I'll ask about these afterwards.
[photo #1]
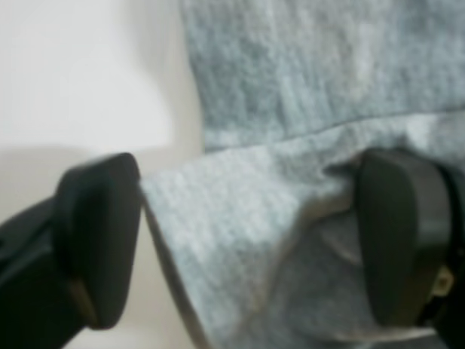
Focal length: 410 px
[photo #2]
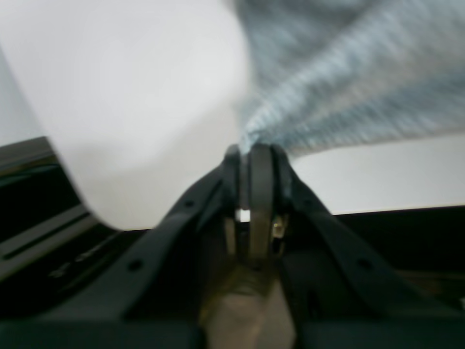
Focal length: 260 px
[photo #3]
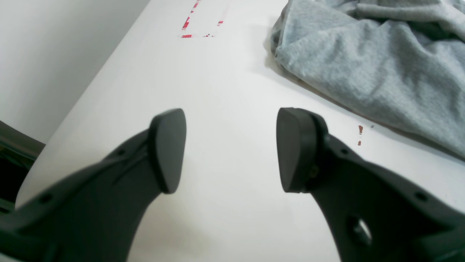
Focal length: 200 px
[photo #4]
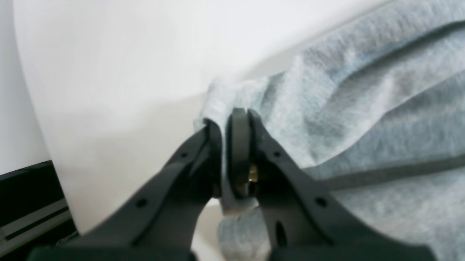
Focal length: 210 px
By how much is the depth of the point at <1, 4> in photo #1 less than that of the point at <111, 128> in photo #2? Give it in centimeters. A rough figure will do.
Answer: 13 cm
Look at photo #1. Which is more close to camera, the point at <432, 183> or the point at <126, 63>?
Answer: the point at <432, 183>
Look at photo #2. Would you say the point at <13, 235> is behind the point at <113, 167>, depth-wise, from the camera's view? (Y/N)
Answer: Y
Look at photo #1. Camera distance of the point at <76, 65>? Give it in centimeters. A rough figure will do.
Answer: about 16 cm
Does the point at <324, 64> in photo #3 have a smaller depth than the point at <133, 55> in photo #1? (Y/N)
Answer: N
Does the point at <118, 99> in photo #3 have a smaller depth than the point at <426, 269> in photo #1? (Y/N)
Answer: N
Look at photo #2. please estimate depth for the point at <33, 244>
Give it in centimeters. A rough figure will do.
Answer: about 79 cm
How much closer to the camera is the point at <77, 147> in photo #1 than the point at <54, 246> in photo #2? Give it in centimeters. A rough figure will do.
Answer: 68 cm
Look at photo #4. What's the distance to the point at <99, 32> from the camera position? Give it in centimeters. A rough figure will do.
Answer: about 27 cm
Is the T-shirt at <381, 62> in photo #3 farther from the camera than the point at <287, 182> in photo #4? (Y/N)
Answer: Y
